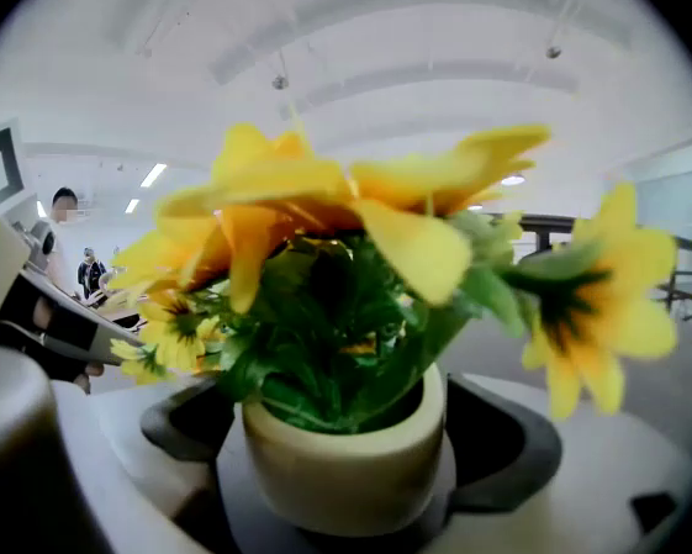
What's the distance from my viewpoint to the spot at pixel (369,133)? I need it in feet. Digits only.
11.5
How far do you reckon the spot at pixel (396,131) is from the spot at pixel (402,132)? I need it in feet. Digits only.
0.5
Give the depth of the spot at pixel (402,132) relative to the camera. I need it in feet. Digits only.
11.2
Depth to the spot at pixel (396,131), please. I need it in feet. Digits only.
11.2
